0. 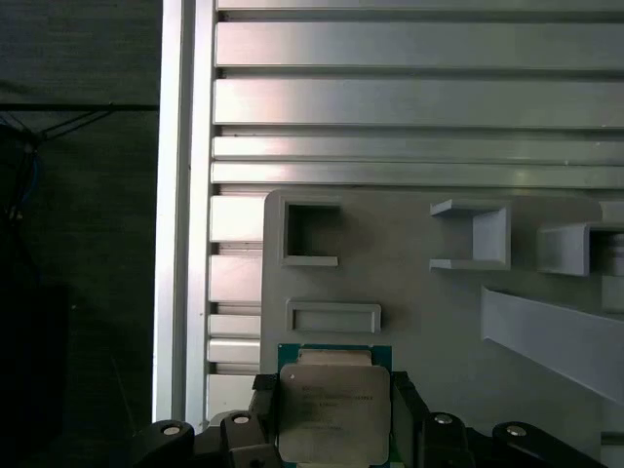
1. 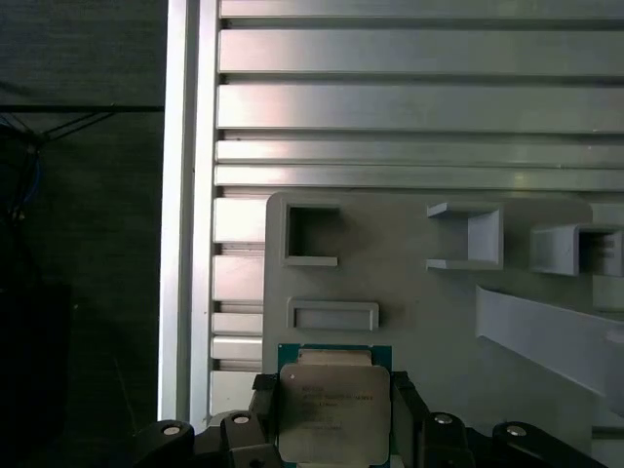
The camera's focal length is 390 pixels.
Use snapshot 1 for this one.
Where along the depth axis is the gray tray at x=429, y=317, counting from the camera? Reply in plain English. Somewhere near 25.5 centimeters.
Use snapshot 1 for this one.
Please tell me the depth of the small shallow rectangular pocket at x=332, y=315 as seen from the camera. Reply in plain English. Approximately 24.9 centimeters.
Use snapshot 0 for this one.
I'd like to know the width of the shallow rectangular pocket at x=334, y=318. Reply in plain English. Just about 2.0 centimeters.
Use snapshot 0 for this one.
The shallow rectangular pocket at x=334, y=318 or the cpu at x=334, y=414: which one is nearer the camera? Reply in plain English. The cpu, by the look of it.
